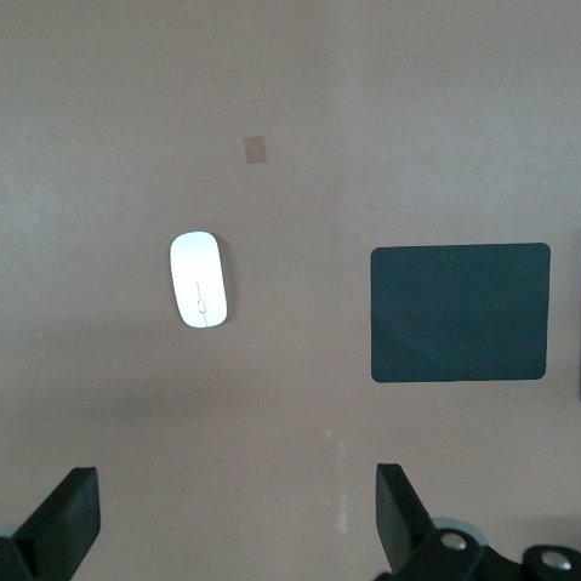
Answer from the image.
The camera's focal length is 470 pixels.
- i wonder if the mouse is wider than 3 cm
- Yes
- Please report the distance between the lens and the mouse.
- 54 cm or so.
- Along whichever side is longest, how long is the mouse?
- It comes to about 11 cm.
